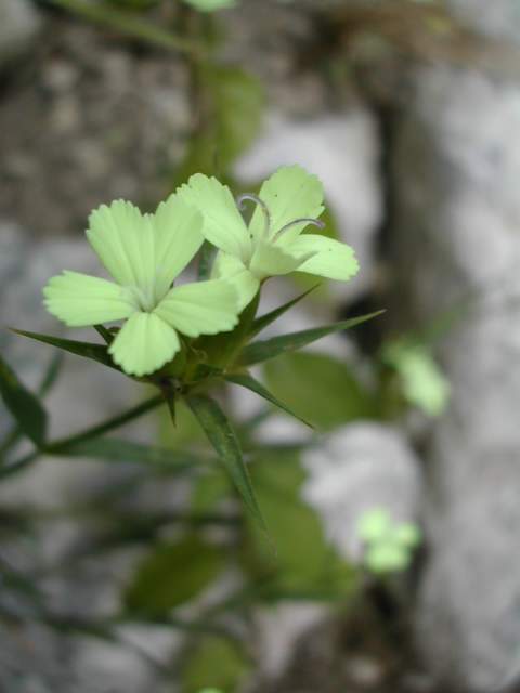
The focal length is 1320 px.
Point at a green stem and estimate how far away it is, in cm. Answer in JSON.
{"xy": [105, 426], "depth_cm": 16.5}
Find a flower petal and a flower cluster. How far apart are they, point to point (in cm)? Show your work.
Flower petal: at (174, 239), depth ≈ 14.2 cm
Flower cluster: at (171, 252), depth ≈ 14.2 cm
Gap across the image ≈ 0.1 cm
Depth gap = 14.2 - 14.2 = 0.0 cm
Total distance = sqrt(gap across the image^2 + depth gap^2) = sqrt(0.1^2 + 0.0^2) = 0.1 cm
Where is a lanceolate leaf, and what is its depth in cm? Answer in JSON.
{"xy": [127, 453], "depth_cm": 17.9}
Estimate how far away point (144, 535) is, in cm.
25.4
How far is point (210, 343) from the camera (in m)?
0.149
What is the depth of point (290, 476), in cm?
26.6
